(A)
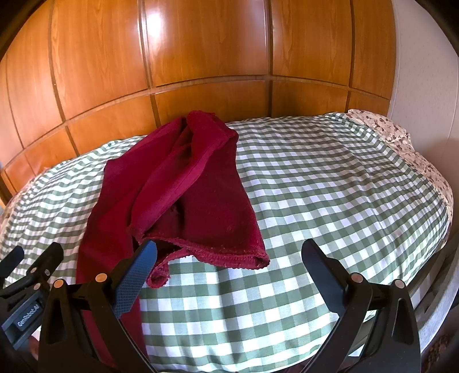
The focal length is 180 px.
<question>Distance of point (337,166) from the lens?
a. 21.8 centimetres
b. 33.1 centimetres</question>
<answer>b.</answer>
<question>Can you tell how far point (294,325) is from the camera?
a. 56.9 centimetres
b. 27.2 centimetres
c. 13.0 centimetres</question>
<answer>c.</answer>
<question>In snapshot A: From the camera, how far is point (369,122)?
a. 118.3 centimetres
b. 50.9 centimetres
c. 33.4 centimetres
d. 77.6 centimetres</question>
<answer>b.</answer>
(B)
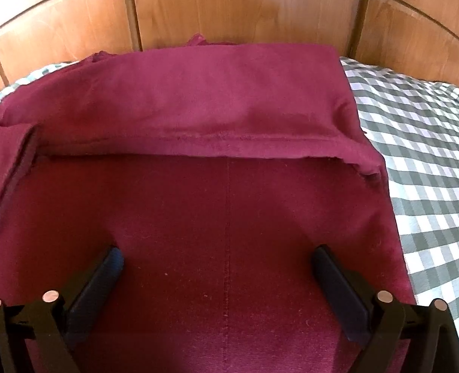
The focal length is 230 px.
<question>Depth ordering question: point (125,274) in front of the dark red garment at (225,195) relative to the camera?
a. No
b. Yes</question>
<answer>b.</answer>
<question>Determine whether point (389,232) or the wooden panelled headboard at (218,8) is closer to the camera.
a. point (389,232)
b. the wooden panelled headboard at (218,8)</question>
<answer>a.</answer>
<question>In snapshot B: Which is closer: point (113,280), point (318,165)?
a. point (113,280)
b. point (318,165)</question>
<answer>a.</answer>
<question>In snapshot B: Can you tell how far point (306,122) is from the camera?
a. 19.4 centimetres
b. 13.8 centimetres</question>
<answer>b.</answer>
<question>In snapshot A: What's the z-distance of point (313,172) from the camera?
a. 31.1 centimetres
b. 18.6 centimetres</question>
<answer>a.</answer>
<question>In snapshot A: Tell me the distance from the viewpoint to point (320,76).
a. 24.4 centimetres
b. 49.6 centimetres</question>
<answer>b.</answer>
